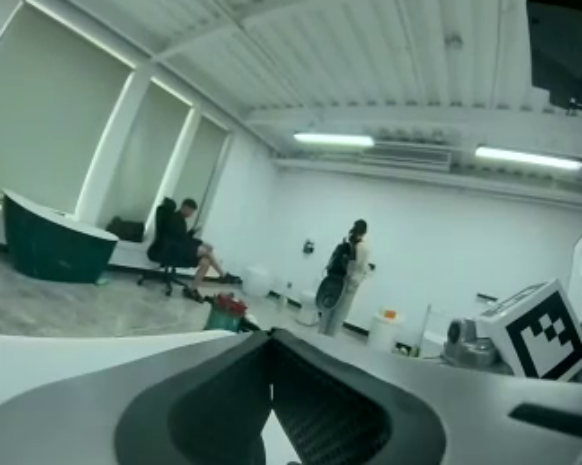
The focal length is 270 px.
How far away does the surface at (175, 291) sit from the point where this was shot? Looking through the camera, the surface at (175, 291) is about 336 centimetres away.
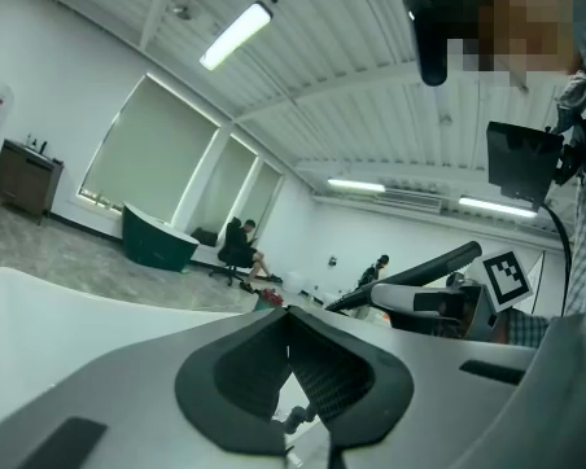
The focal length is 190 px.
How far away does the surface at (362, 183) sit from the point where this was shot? Looking through the camera, the surface at (362, 183) is about 349 centimetres away.
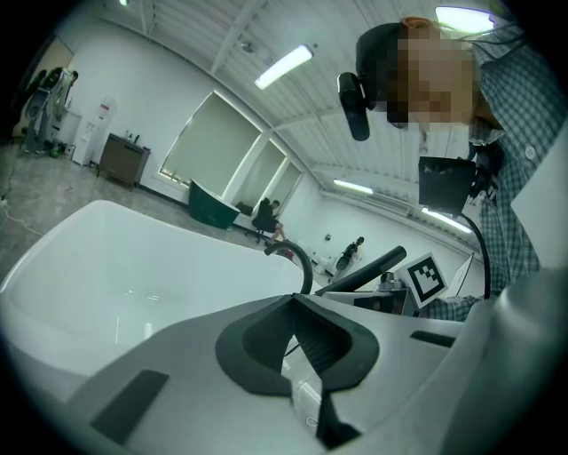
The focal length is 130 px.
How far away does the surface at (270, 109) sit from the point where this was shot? Looking through the camera, the surface at (270, 109) is about 256 centimetres away.
